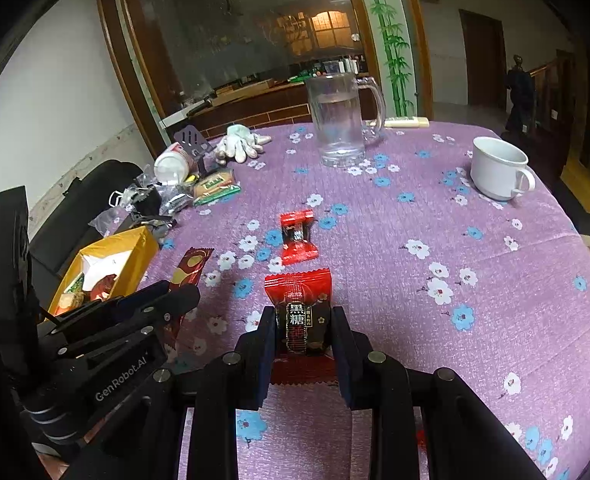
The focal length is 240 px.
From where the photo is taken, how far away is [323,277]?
12.7cm

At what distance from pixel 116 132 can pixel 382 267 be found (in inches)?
76.85

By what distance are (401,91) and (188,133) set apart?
1092 mm

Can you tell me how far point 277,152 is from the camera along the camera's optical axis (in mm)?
456

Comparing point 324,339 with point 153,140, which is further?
point 153,140

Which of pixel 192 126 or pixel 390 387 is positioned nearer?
pixel 390 387

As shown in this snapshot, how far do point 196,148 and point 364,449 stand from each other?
51.3 cm

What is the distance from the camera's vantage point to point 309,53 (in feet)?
3.119

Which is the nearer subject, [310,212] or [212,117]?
[310,212]

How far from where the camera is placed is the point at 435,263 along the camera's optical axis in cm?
19.0

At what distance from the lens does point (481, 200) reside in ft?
0.748

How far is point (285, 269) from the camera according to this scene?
231 millimetres

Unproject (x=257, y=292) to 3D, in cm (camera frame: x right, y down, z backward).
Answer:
(-3.5, 4.9, -21.6)

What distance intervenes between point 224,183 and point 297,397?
0.344 m

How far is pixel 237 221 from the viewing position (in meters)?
0.309

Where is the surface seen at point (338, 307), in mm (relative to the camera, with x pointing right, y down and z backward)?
(22, 34, -114)

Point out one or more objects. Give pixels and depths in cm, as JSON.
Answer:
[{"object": "red packet", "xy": [300, 315], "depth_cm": 11.3}]

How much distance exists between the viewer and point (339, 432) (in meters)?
0.113
